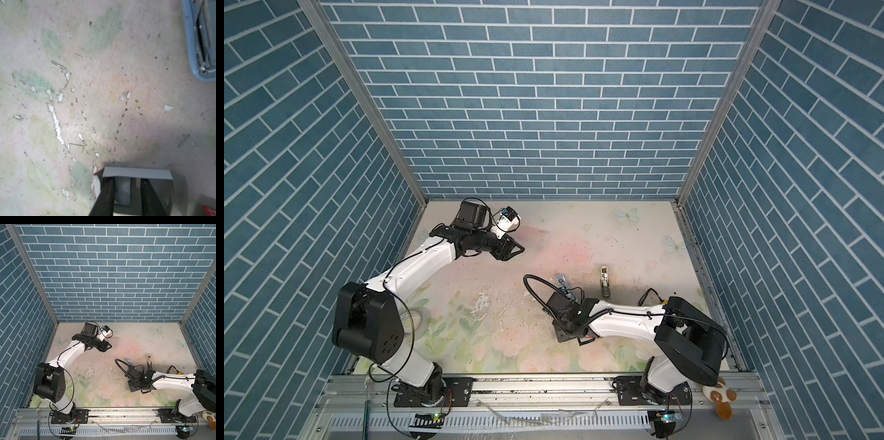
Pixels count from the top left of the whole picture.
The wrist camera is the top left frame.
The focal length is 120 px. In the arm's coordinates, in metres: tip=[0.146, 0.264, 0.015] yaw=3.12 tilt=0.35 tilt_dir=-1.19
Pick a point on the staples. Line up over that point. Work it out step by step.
Staples: pixel (122, 193)
Spot straight below the gripper: (124, 182)
Error right in the picture ≈ -0.001 m
Error up in the picture ≈ -0.005 m
Picture right, in the arm's axes = (cos(yaw), sin(yaw)) = (cos(3.12), sin(3.12)) = (-1.000, 0.022)
Picture up, in the arm's axes = (-sin(yaw), cos(yaw)) = (-0.022, -1.000)
Move = error right × picture right + error up × picture up = -0.001 × (-1.000, 0.022) + (-0.005) × (-0.022, -1.000) = (0.001, 0.005) m
Goal = tip + move = (0.146, 0.264) + (0.001, 0.005) = (0.147, 0.269) m
Distance to move = √(0.001² + 0.005²) = 0.005 m
Lined up before moving (within 0.02 m)? 0.005 < 0.02, so yes
